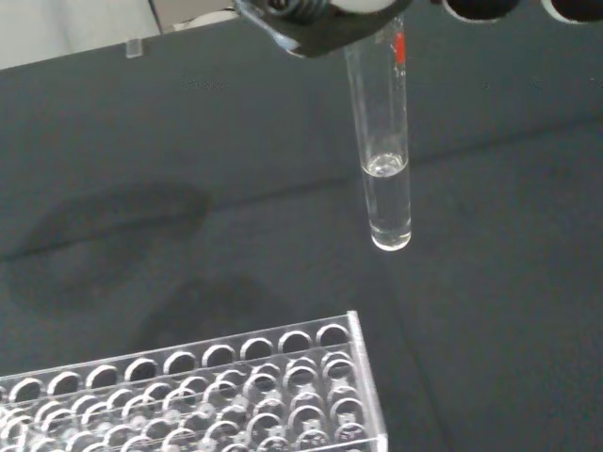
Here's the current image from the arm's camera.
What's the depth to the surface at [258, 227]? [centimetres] Around 52.4 cm
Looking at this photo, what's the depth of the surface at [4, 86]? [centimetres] Around 71.9 cm
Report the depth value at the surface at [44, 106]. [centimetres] Around 68.1 cm
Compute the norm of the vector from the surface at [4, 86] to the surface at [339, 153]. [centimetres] Around 44.2 cm
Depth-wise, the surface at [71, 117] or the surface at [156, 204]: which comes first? The surface at [156, 204]
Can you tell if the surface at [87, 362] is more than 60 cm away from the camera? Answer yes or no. No
